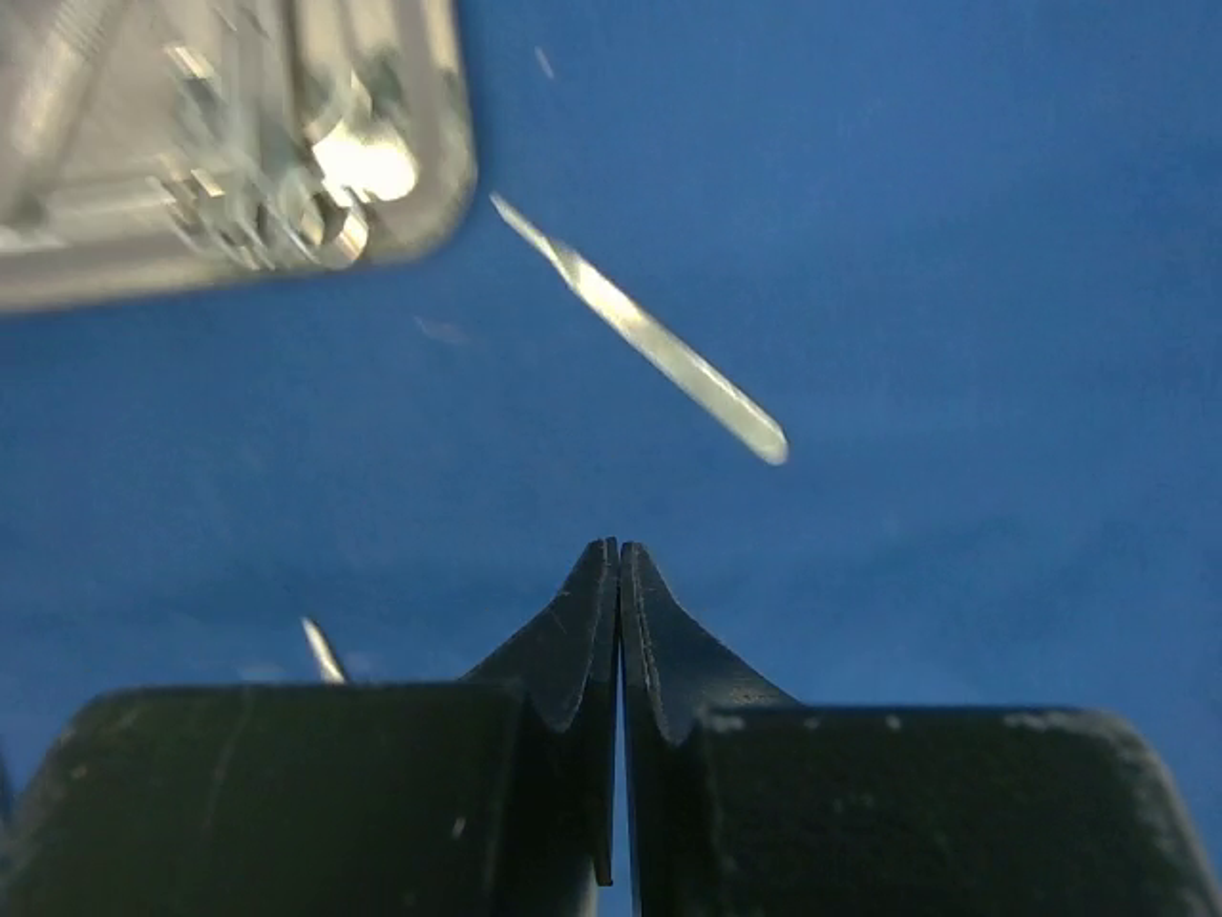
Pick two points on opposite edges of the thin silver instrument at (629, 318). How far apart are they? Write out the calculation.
True size ~ 13.1 cm
Opposite edges: (491, 198), (786, 455)
Size in the image = sqrt((786 - 491)**2 + (455 - 198)**2) = 391 px
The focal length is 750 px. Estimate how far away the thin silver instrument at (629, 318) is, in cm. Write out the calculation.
Distance from the camera = focal length * true size / size in the image = 750 * 13.1 / 391 = 25.1 cm
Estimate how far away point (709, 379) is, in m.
0.26
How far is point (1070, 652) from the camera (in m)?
0.27
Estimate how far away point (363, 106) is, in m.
0.24
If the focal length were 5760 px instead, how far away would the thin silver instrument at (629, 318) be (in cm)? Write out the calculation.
Distance from the camera = focal length * true size / size in the image = 5760 * 13.1 / 391 = 193.0 cm
